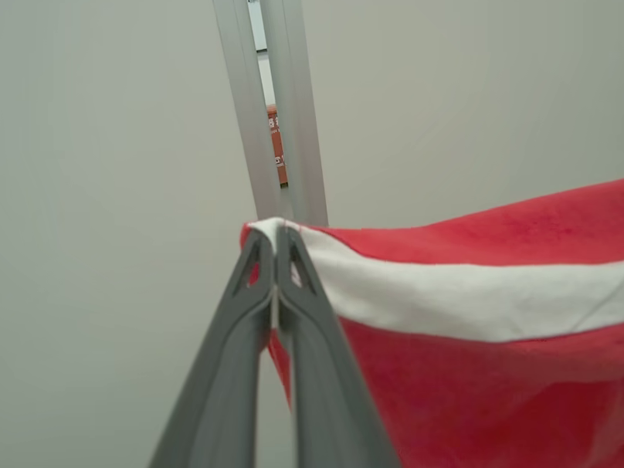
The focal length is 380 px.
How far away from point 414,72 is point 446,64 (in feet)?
0.134

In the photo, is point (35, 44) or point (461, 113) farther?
point (461, 113)

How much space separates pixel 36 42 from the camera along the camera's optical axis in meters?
0.269

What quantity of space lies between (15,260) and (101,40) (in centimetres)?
21.4

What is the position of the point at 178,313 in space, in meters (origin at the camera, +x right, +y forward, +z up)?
(-0.143, 0.394, -0.085)

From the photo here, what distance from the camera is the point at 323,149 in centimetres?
39.5

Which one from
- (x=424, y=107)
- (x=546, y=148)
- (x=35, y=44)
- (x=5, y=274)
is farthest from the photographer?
(x=546, y=148)

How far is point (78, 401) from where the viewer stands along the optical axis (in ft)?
1.252

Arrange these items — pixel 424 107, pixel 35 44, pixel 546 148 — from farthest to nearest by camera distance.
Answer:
pixel 546 148 → pixel 424 107 → pixel 35 44

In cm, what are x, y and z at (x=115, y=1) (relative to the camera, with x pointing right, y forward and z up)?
(-16.0, 28.1, 19.2)

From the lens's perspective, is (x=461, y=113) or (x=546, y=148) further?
(x=546, y=148)

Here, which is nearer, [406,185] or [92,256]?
[92,256]

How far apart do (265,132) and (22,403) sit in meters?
0.379

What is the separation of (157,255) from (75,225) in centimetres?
8.2

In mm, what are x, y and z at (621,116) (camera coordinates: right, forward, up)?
(413, 539, 158)

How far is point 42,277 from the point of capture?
329 mm

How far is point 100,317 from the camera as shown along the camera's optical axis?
36.3 cm

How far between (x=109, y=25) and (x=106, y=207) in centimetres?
15.8

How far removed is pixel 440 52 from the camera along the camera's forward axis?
1.344ft

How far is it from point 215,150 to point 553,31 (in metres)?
0.415

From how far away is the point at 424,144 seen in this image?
0.439 m

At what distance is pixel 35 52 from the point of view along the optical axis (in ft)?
0.888

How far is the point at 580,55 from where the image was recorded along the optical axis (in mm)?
481
